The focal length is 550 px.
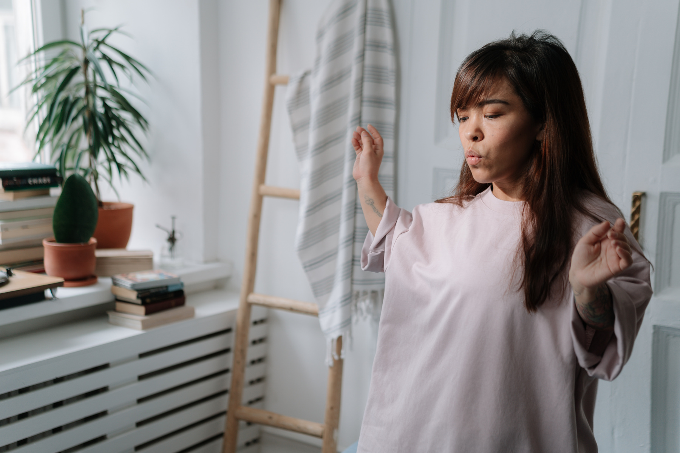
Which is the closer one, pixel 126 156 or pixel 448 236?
pixel 448 236

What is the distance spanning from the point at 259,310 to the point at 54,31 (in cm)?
138

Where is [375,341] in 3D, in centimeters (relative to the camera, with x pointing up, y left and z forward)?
(-38, -12, 180)

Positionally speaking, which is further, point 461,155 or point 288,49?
point 288,49

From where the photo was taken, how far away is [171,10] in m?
1.97

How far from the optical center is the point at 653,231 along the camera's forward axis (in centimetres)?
133

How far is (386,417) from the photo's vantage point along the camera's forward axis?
1021 mm

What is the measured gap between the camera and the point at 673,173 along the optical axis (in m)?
1.29

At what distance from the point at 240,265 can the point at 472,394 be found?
133 cm

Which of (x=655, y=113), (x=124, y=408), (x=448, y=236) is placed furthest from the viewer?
(x=124, y=408)

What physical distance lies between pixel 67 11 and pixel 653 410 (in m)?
2.45

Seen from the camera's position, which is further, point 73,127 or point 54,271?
point 73,127

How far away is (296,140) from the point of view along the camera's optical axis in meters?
1.74

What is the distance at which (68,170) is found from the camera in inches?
77.1

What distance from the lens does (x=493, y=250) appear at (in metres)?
0.89

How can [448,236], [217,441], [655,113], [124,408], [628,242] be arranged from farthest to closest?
[217,441] → [124,408] → [655,113] → [448,236] → [628,242]

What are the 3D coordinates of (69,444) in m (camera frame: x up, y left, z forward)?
(-0.59, 0.73, 1.48)

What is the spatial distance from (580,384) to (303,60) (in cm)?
133

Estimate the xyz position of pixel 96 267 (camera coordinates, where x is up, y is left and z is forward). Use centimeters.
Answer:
(-14, 81, 183)

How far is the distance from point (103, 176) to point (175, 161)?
26cm

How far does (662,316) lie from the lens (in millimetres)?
1335

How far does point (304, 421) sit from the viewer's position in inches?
71.2

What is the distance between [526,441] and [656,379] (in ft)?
2.22
